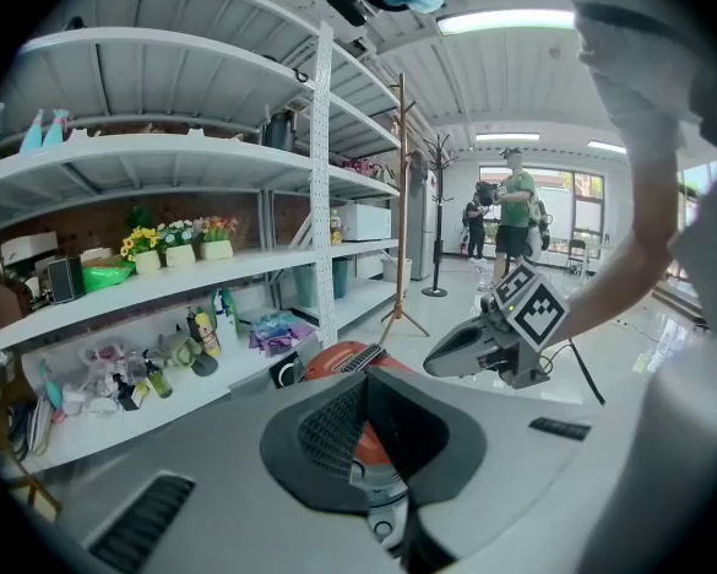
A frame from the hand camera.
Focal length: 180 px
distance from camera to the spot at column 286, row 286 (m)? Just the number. 1.43
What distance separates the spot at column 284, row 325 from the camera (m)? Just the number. 0.89
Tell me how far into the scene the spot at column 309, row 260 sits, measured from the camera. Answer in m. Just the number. 0.84
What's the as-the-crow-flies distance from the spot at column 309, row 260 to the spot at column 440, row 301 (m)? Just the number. 1.49
